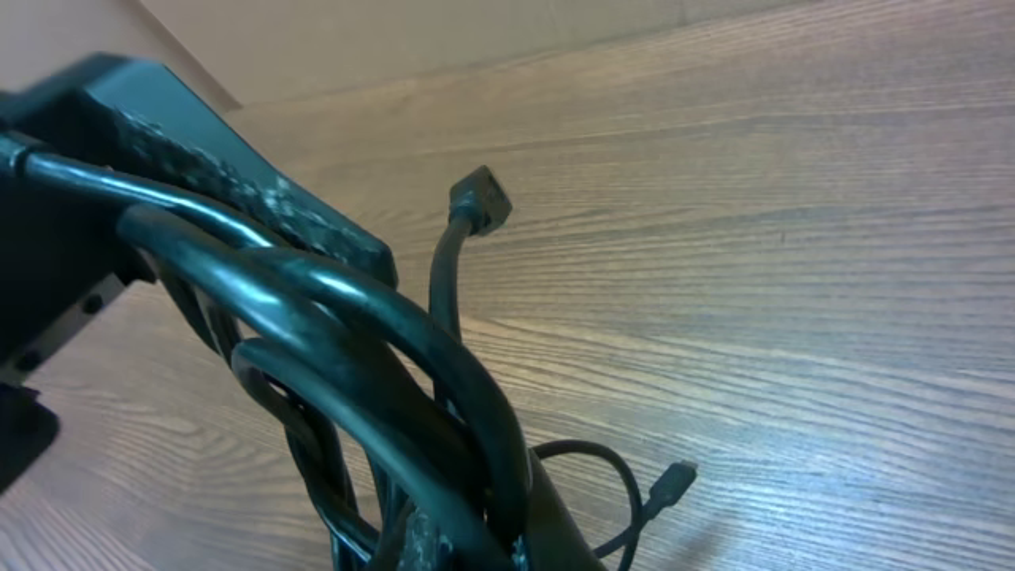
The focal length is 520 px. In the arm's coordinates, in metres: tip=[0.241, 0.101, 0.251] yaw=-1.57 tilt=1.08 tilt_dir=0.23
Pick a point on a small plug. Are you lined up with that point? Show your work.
Small plug: at (481, 203)
Where the gripper would land if lowered vertically: (502, 471)
Gap right in the picture ≈ -0.009 m
Gap up in the picture ≈ 0.075 m
Picture right, in the arm's axes = (cos(yaw), sin(yaw)) = (cos(-1.57), sin(-1.57)) = (0.001, -1.000)
Picture up, in the arm's axes = (-sin(yaw), cos(yaw)) = (1.000, 0.001)
Move = gap right × picture right + gap up × picture up = -0.009 × (0.001, -1.000) + 0.075 × (1.000, 0.001) = (0.075, 0.009) m
Goal = tip + move = (0.241, 0.101) + (0.075, 0.009) = (0.316, 0.110) m
Distance to move = √(0.075² + 0.009²) = 0.076 m
Lined up (within 0.02 m)? 0.076 ≥ 0.02, so no
